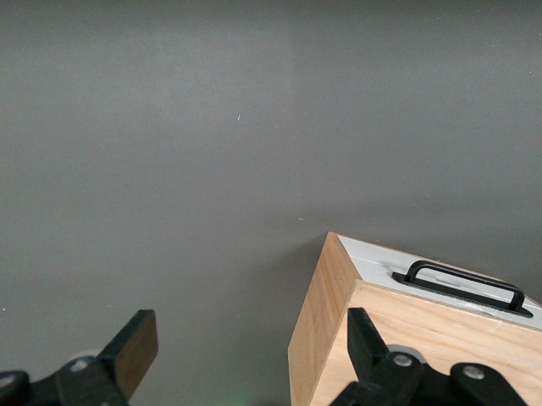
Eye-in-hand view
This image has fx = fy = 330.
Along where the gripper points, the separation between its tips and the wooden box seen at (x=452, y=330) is 23 centimeters.
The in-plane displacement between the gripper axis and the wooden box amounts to 23 centimeters right and 11 centimeters down.
